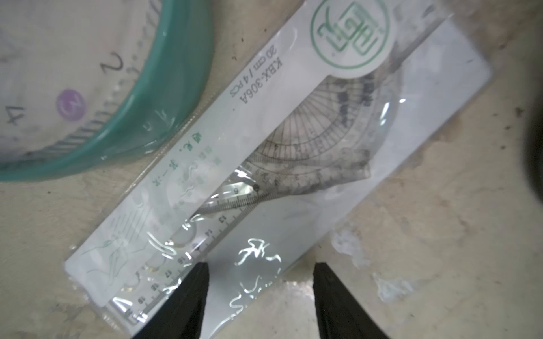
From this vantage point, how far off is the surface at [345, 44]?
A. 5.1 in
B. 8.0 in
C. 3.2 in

C. 3.2 in

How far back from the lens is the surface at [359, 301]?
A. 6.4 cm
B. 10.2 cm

B. 10.2 cm

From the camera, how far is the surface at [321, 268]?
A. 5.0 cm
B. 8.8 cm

B. 8.8 cm

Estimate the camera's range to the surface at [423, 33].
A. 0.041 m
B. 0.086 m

B. 0.086 m

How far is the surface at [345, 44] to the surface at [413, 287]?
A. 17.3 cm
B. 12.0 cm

B. 12.0 cm

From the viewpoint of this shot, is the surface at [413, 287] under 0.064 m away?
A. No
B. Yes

A. No

